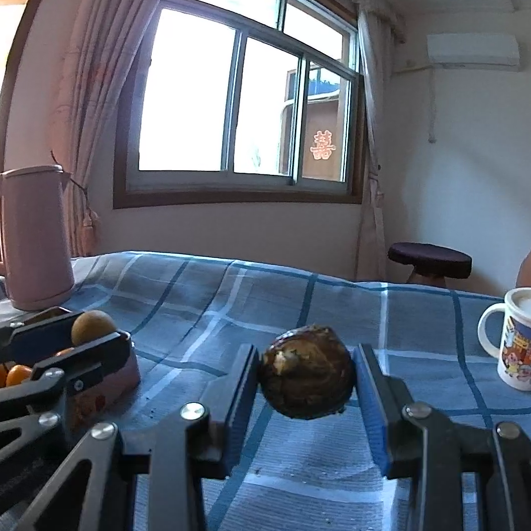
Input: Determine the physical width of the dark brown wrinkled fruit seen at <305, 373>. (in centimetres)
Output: It's about 3.5 centimetres across.
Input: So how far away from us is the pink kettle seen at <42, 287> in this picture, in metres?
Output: 0.360 metres, roughly.
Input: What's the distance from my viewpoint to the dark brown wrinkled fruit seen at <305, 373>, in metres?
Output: That's 0.106 metres.
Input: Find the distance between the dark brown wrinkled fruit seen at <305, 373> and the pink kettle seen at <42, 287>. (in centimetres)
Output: Around 48.8 centimetres, point to point.
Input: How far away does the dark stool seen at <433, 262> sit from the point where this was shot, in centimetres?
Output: Somewhere near 189.4 centimetres.
